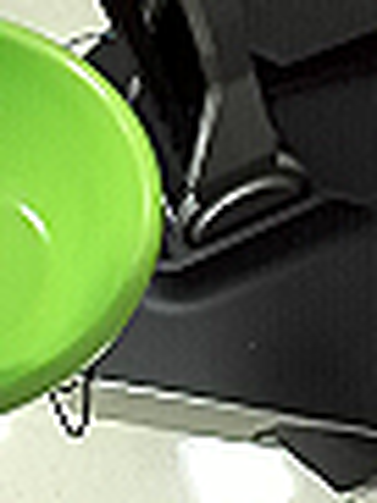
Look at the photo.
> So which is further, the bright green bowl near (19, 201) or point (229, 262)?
point (229, 262)
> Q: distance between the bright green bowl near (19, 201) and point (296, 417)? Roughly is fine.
approximately 31 cm
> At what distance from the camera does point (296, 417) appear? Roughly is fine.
approximately 41 cm
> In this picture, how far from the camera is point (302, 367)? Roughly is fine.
approximately 43 cm
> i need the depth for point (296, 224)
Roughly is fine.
approximately 47 cm
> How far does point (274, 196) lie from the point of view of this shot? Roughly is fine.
approximately 44 cm
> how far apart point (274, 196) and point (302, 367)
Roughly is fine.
approximately 15 cm
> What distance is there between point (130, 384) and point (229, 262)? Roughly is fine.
approximately 15 cm
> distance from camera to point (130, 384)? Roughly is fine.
approximately 43 cm
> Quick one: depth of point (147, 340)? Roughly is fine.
approximately 45 cm
